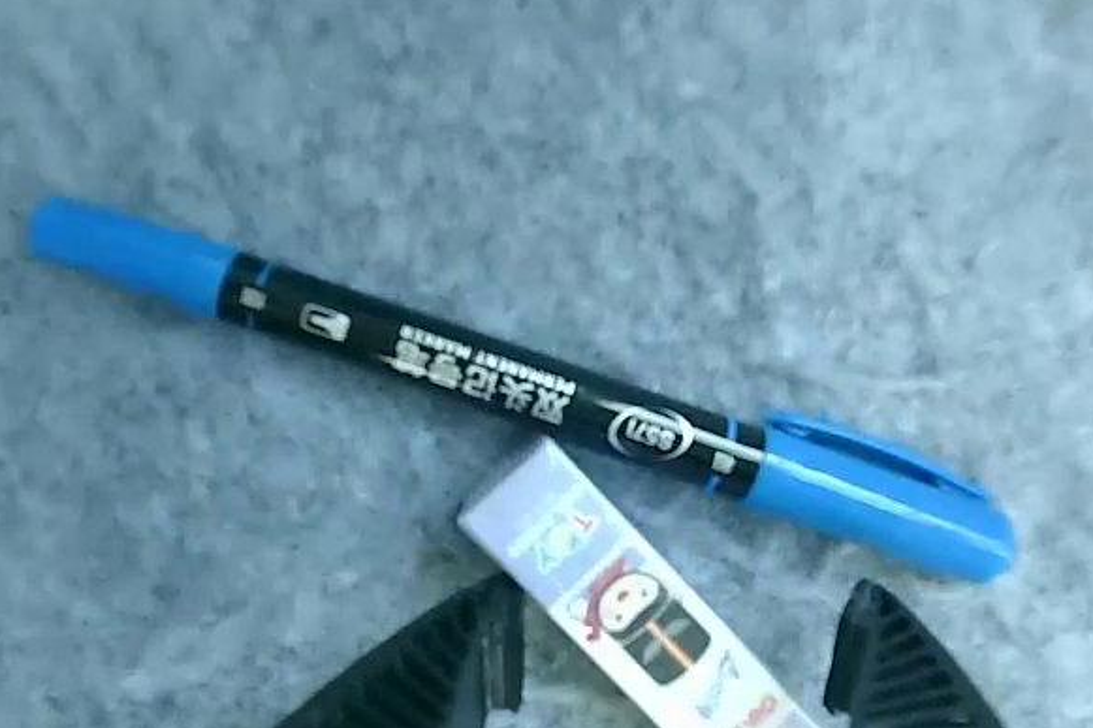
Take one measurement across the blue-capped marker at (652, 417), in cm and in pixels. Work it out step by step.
Real size: about 14.4 cm
Edge pixels: (45, 203), (1014, 545)
Apparent size = sqrt((1014 - 45)^2 + (545 - 203)^2) = 1028 px
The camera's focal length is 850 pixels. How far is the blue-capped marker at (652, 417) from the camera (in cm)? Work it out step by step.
Distance = focal length * real size / apparent size = 850 * 14.4 / 1028 = 11.9 cm
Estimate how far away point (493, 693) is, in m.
0.114
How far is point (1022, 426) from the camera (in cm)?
13.3
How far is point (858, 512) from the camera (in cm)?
12.3
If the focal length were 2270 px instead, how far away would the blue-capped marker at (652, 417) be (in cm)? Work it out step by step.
Distance = focal length * real size / apparent size = 2270 * 14.4 / 1028 = 31.8 cm
